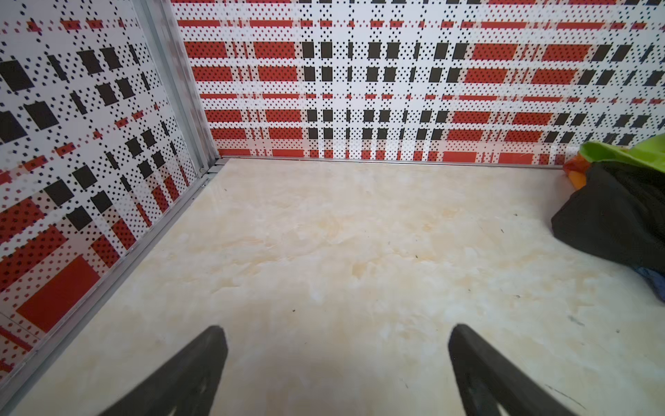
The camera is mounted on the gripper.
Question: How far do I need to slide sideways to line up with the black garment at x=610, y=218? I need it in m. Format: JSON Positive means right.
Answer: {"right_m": 0.307}

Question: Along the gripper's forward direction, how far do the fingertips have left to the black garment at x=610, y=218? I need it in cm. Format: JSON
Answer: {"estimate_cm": 16.0}

